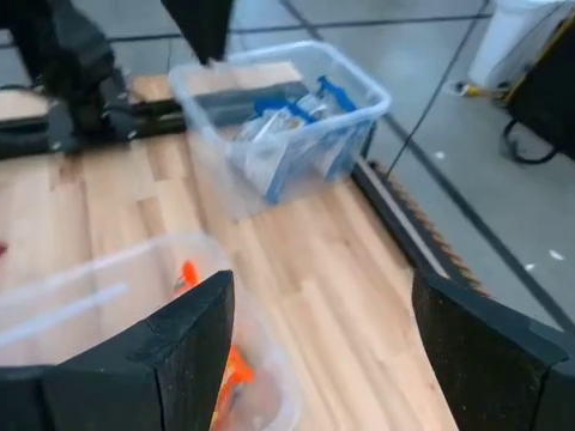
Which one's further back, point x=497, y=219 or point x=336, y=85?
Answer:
point x=497, y=219
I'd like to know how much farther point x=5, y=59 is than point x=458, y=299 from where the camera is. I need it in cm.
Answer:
212.7 cm
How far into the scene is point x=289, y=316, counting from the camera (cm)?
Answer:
46.6 cm
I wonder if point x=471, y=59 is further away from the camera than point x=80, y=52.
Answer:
yes
